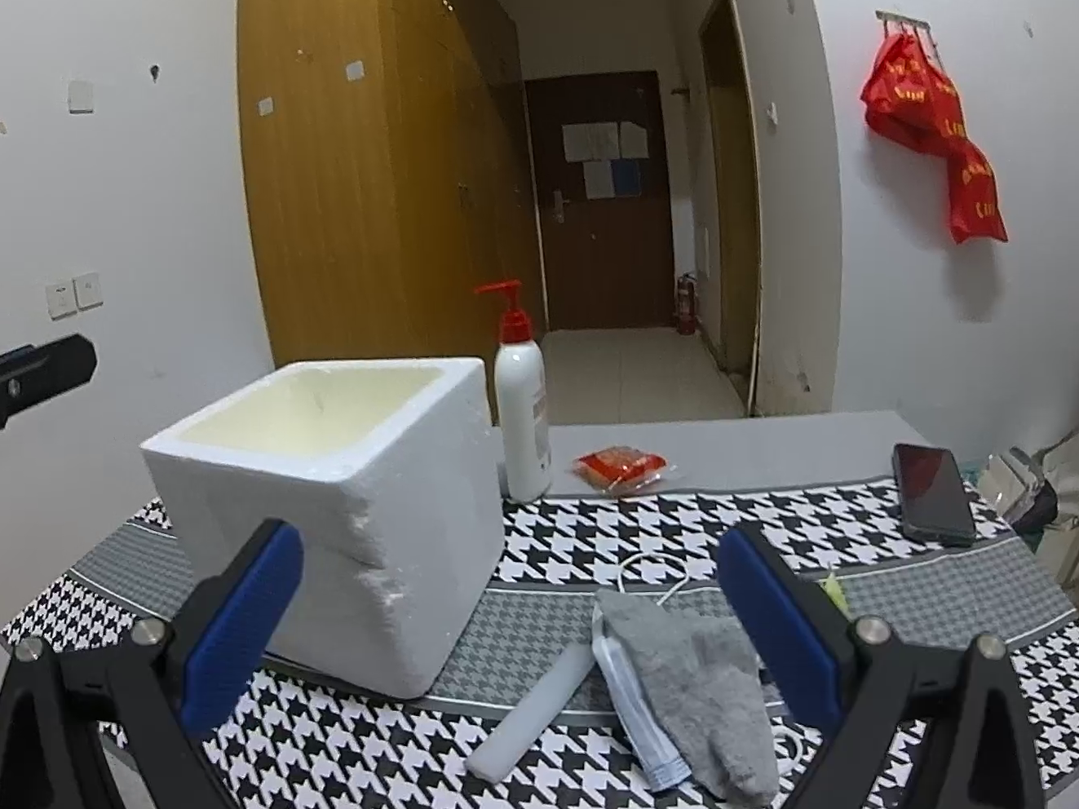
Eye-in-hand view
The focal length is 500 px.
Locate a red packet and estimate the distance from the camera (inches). (622, 466), 18 in
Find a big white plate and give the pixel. This photo doesn't show any big white plate.
